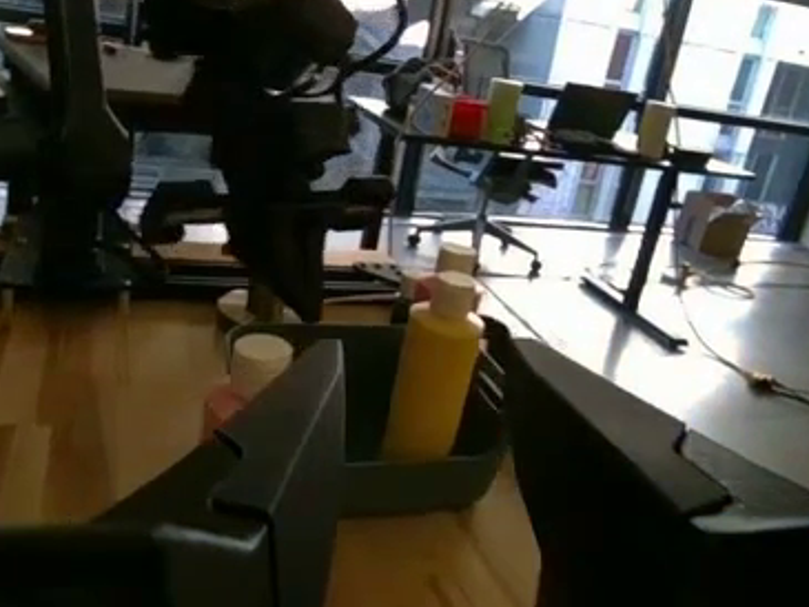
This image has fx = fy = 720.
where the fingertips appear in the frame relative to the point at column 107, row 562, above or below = above
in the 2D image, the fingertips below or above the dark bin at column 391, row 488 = above
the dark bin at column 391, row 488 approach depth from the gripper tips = 28.7cm
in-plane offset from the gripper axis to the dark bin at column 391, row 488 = 0.4cm to the right, 26.1cm down
